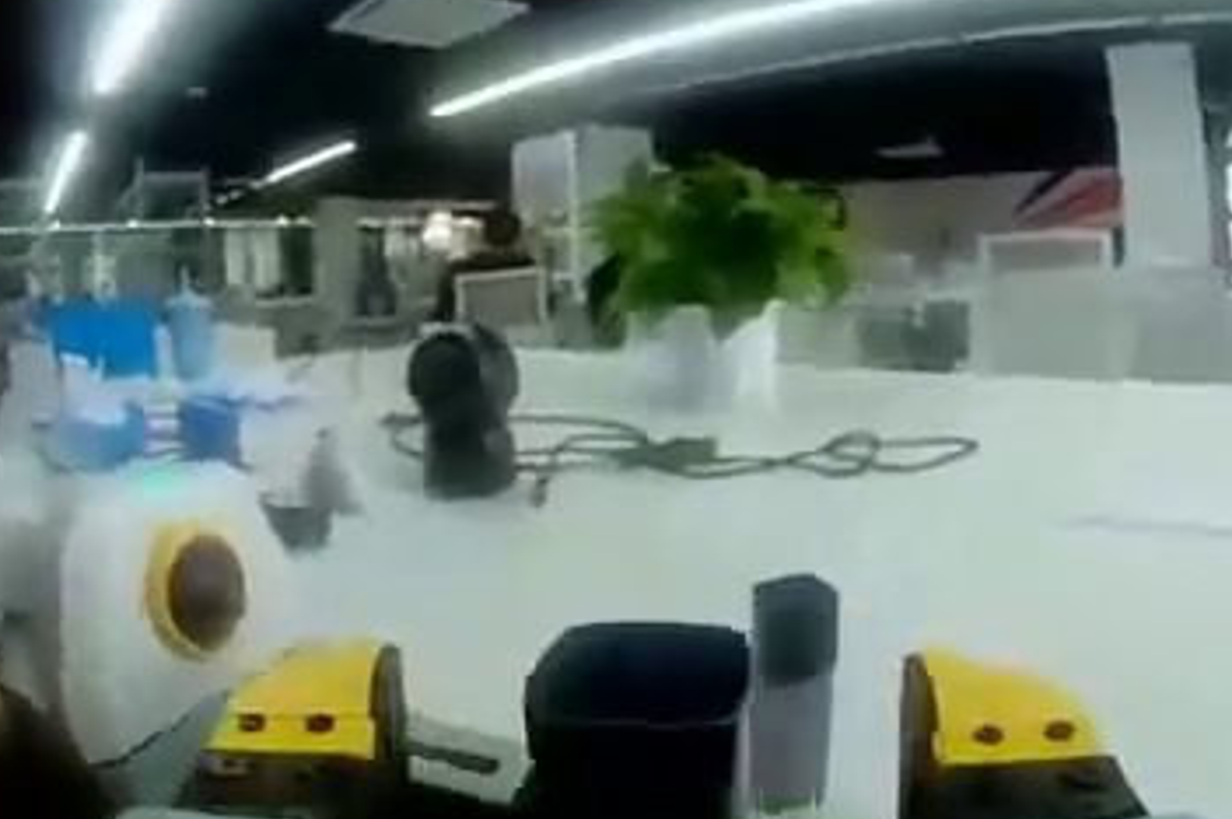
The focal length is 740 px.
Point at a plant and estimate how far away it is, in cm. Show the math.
Location: (729, 239)
Edges: (619, 265), (837, 214)
Size in the image = √((837 − 619)² + (265 − 214)²) = 224 px
Real size ≈ 27.4 cm
Distance from the camera = focal length × real size ÷ size in the image = 740 × 27.4 ÷ 224 = 90.5 cm
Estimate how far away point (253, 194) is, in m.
4.49
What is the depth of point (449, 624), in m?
0.35
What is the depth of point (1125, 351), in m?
1.35
